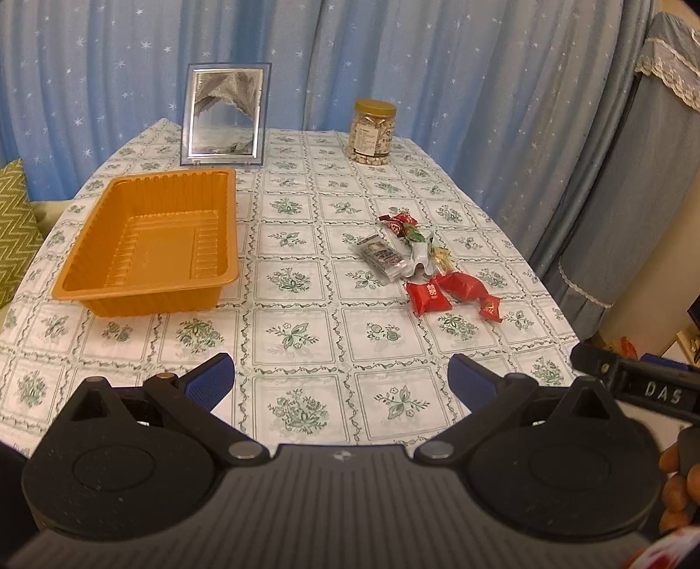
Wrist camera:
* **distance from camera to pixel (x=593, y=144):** 98.0 cm.
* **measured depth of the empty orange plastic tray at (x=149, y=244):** 41.3 cm.
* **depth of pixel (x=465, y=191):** 111.7 cm.
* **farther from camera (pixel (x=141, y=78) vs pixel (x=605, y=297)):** Pixel (x=605, y=297).
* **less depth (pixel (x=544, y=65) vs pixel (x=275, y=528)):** Pixel (x=275, y=528).
